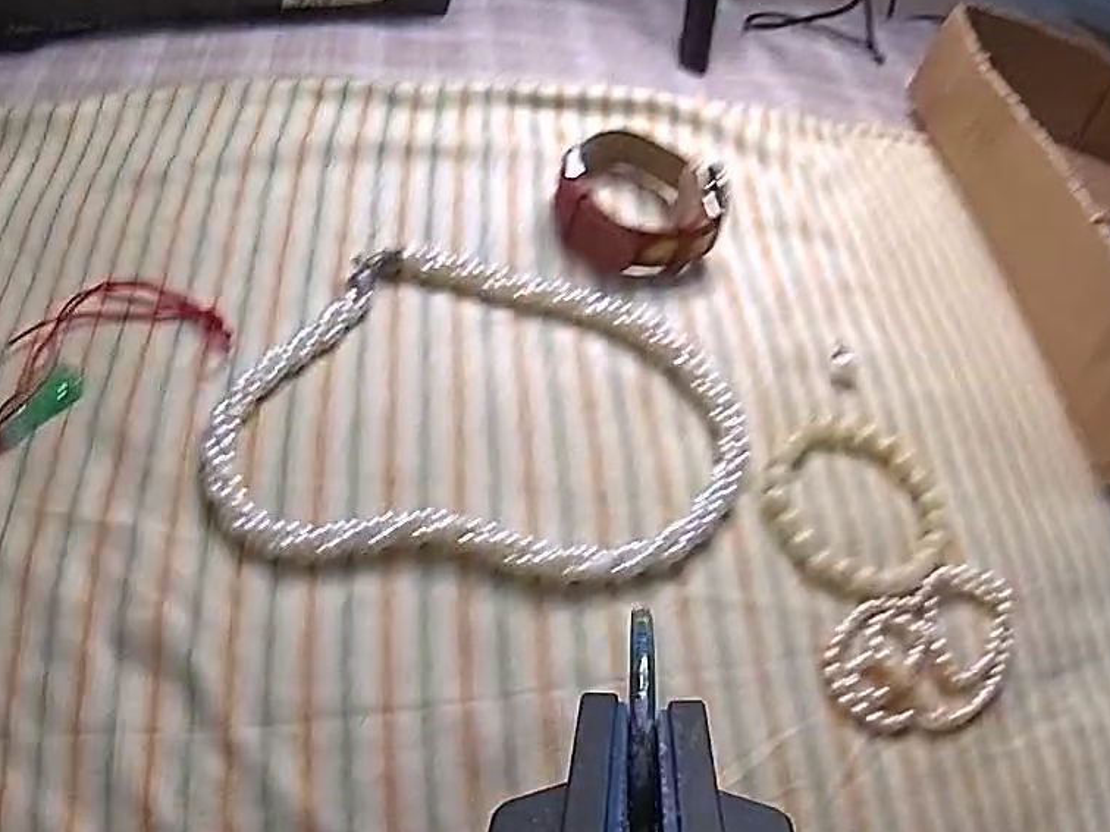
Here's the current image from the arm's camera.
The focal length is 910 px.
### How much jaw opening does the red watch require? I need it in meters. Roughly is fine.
0.06

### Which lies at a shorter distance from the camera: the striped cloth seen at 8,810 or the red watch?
striped cloth

